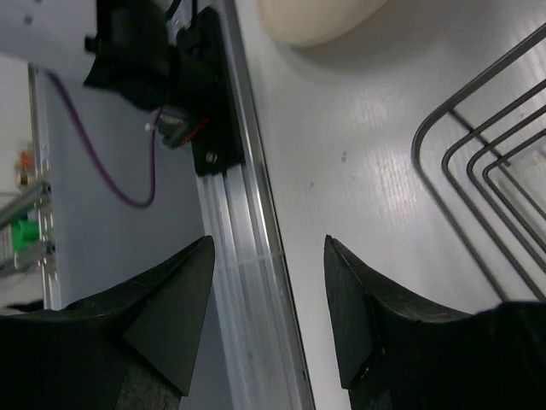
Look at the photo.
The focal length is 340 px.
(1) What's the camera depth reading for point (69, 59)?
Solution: about 26.5 cm
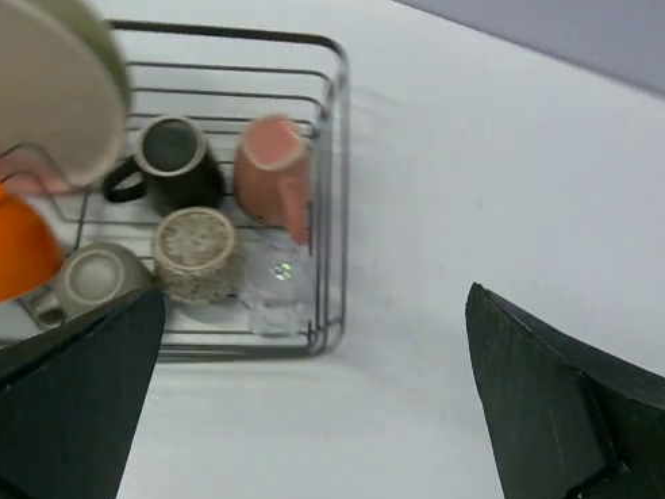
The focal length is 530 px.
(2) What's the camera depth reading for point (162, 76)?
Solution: about 51.1 cm
